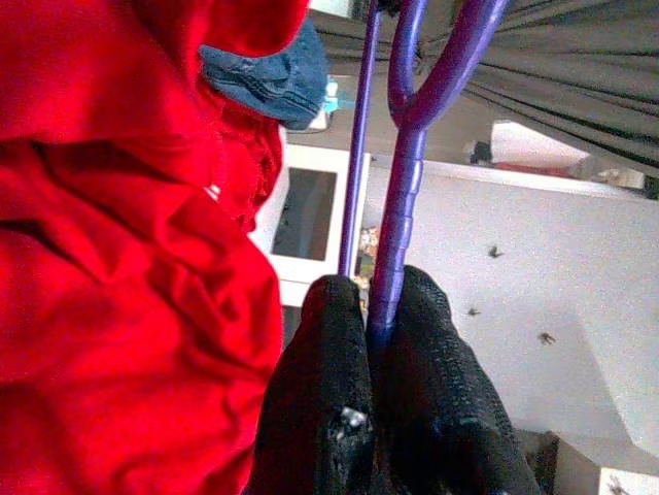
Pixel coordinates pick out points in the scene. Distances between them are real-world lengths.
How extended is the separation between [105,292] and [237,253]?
0.178 ft

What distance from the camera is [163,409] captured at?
0.147 m

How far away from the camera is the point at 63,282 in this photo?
0.130m

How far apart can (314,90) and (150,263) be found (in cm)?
28.7

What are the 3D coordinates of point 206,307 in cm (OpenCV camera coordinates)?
(-5.0, 2.7, 16.9)

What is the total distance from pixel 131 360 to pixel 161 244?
4.3 cm

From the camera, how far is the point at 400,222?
0.229 ft

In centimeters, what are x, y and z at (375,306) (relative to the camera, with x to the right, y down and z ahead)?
(0.8, 1.1, 7.3)

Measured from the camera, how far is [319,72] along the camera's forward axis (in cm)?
38.3

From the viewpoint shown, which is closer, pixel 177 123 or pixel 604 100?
pixel 177 123

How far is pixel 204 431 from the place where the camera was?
0.154m

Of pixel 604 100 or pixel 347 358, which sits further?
pixel 604 100

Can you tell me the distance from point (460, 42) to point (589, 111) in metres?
1.459

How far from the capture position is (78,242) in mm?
134

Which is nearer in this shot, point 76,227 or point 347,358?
point 347,358

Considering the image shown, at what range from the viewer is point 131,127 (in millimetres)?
122

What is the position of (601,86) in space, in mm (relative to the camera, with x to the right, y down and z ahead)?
(825, -473, 1253)

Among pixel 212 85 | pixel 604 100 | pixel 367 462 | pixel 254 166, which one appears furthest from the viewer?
pixel 604 100

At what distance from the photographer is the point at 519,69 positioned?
1.276m

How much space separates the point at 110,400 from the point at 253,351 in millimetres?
59

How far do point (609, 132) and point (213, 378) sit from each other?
1.471 metres

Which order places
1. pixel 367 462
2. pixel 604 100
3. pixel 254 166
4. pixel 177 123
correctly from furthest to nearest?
pixel 604 100, pixel 254 166, pixel 177 123, pixel 367 462

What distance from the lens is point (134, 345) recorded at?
0.485 ft
